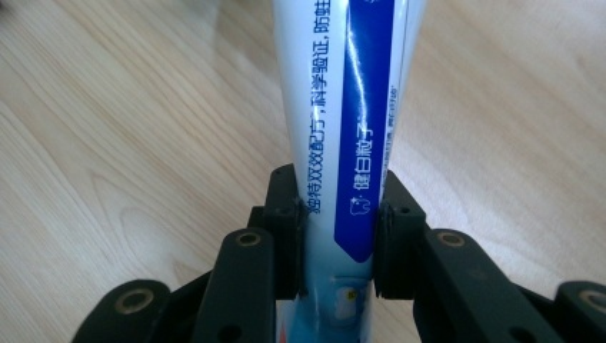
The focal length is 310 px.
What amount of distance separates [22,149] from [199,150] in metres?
0.110

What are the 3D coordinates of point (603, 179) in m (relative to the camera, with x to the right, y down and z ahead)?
(0.156, 0.004, 0.160)

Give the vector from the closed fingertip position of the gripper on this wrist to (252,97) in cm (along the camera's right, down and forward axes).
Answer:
(-3.8, -4.9, 6.7)

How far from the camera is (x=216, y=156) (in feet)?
0.578

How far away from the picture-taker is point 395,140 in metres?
0.170

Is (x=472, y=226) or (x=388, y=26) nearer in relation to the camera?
(x=388, y=26)

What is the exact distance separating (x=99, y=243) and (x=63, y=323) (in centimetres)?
4.6

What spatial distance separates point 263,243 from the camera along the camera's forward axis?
70 millimetres

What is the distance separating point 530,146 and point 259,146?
14.7 centimetres

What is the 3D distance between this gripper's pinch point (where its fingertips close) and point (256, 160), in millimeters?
72

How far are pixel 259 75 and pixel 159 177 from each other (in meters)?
0.082

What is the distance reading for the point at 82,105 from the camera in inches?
7.34

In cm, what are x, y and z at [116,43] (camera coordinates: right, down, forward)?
(-11.5, -7.9, 19.0)

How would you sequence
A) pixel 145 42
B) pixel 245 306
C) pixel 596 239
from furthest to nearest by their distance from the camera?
pixel 145 42, pixel 596 239, pixel 245 306

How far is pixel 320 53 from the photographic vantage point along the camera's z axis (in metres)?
0.070

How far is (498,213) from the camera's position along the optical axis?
0.530ft

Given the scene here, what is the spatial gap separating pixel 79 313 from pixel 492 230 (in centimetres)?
22.6

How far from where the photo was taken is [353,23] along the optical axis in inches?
2.66

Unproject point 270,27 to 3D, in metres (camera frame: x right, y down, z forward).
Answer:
(-0.019, -0.085, 0.185)

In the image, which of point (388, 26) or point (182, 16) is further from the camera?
point (182, 16)

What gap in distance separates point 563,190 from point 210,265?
19.1 cm

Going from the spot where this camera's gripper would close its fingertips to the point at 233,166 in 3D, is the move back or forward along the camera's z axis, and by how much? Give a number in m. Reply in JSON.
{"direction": "forward", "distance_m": 0.062}

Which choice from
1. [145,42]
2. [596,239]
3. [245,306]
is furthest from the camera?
[145,42]

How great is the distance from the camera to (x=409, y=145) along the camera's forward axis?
0.556ft

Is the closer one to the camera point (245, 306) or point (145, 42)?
point (245, 306)

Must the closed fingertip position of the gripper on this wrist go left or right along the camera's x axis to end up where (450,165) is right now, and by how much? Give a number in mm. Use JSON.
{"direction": "right", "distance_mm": 71}

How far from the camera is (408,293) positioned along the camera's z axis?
80 millimetres
